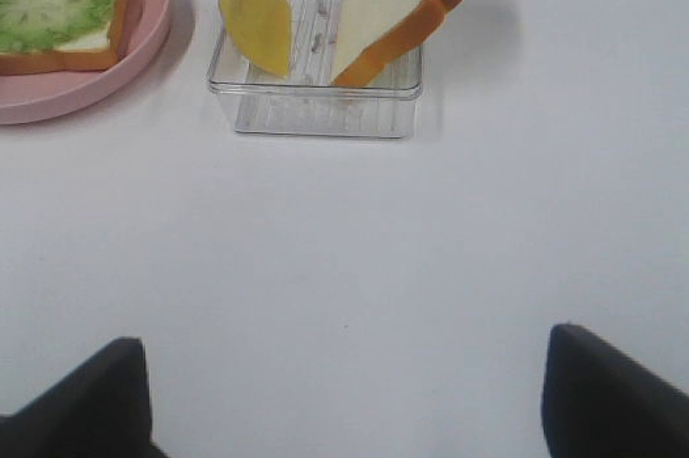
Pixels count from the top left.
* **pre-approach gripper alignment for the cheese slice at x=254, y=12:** Left 5 cm / up 4 cm
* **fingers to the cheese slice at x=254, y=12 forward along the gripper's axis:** 38 cm
